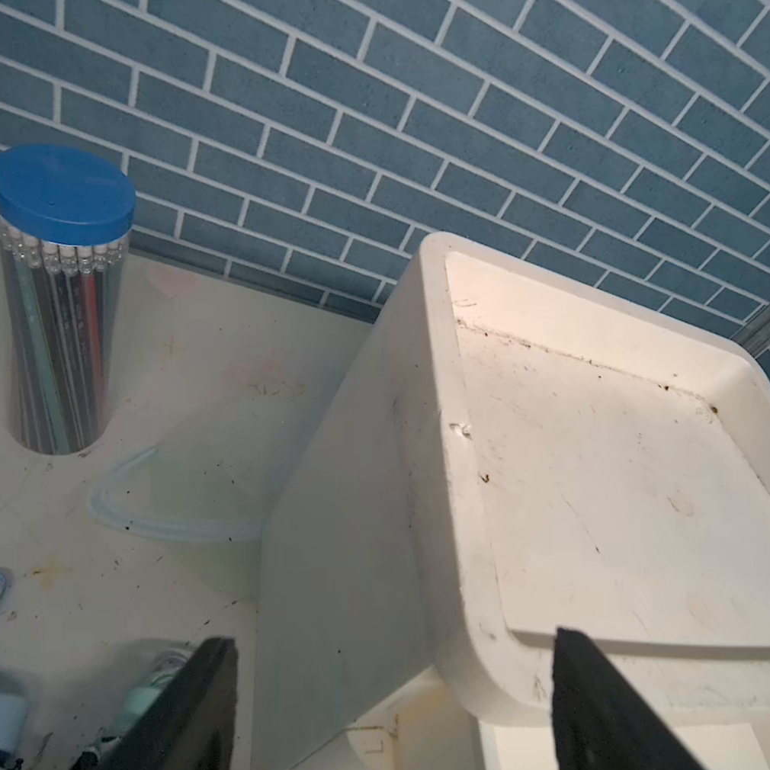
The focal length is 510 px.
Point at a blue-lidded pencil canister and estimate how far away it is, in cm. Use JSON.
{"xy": [60, 194], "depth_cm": 27.2}
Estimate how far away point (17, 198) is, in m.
0.259
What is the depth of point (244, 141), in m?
0.514
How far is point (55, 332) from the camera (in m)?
0.310
